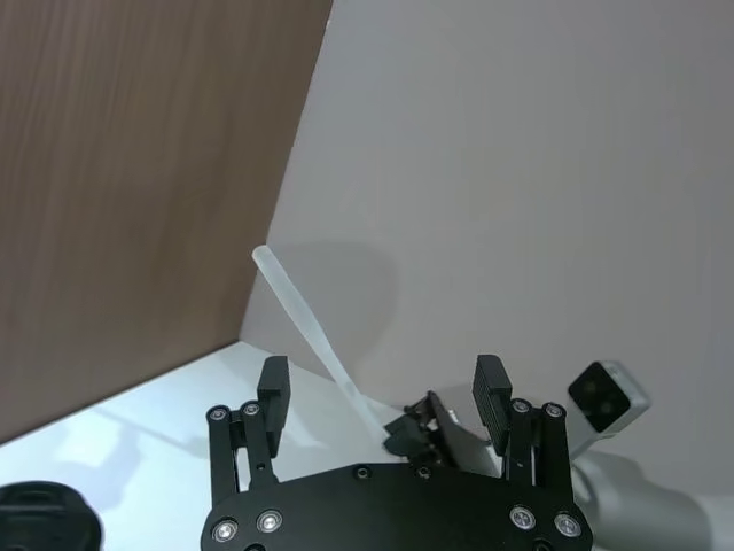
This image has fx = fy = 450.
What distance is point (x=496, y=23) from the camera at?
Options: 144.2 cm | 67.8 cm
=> 67.8 cm
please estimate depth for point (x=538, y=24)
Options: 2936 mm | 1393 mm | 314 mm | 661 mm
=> 661 mm
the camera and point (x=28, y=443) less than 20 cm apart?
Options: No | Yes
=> No
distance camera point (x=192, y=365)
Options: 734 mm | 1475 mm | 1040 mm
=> 734 mm
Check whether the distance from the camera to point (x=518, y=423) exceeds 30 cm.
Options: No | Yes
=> No
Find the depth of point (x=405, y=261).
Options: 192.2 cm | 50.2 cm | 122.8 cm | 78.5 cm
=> 78.5 cm
